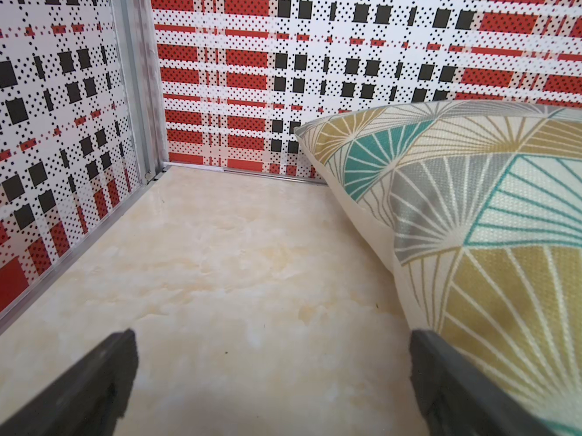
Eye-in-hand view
Reaching the pillow @ (x=515, y=207) means the fingers travel 14 centimetres right, 0 centimetres up and 8 centimetres forward.
